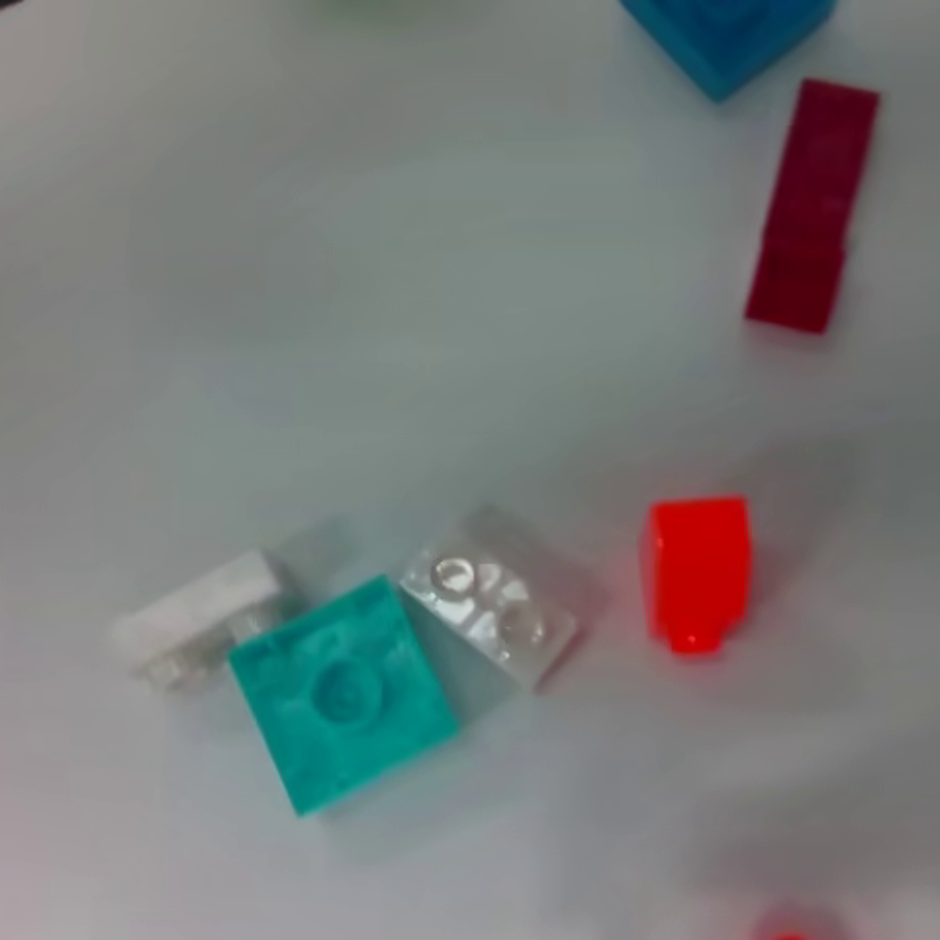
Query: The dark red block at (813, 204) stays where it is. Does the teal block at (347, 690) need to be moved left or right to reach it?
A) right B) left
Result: A
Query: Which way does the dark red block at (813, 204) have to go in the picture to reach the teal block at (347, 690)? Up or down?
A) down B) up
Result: A
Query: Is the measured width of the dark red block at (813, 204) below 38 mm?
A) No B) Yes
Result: B
